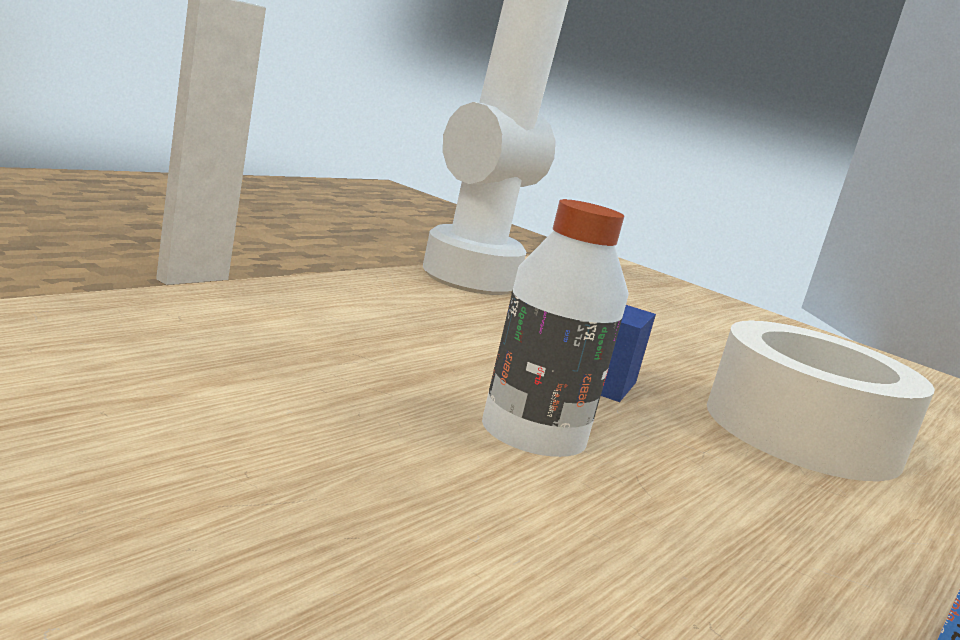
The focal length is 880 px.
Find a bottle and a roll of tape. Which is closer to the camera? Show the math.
Bottle: pixel (559, 335), depth: about 38.5 cm
Roll of tape: pixel (817, 401), depth: about 44.8 cm
Compare the depths: 38.5 < 44.8
Closer: bottle
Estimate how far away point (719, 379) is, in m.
0.501
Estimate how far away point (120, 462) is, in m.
0.318
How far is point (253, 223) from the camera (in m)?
4.433
